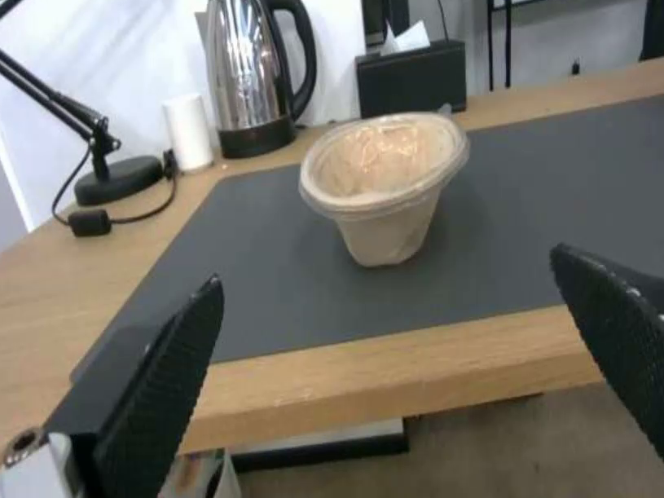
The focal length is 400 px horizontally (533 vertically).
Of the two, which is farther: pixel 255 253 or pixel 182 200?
pixel 182 200

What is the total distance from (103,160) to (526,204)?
696mm

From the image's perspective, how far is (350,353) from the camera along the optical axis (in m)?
0.270

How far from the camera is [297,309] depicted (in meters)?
0.326

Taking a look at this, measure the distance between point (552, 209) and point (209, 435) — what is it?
1.114 ft

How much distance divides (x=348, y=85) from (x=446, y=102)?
0.221 meters

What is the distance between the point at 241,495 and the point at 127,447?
129.0 cm

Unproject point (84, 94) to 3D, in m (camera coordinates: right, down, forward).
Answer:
(-0.557, -0.261, 0.912)

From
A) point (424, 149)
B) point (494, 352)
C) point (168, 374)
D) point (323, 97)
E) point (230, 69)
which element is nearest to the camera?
point (168, 374)

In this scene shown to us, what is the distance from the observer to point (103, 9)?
84.7cm

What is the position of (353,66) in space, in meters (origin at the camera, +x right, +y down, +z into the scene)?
(0.050, -0.295, 0.850)

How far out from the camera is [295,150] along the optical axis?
0.761 m

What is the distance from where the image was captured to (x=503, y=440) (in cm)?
122.0

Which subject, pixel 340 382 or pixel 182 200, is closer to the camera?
pixel 340 382

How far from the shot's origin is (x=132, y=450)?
3.15 inches

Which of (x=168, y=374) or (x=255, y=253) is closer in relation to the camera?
(x=168, y=374)

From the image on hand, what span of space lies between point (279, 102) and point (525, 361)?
0.643m

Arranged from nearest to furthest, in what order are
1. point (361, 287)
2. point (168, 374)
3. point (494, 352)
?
point (168, 374) < point (494, 352) < point (361, 287)

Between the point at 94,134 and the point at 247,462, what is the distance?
90.0cm

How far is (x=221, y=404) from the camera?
260 millimetres

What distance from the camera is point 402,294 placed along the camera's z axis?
0.312m

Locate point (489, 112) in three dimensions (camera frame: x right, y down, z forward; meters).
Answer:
(0.297, -0.191, 0.726)

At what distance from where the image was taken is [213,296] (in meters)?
0.110
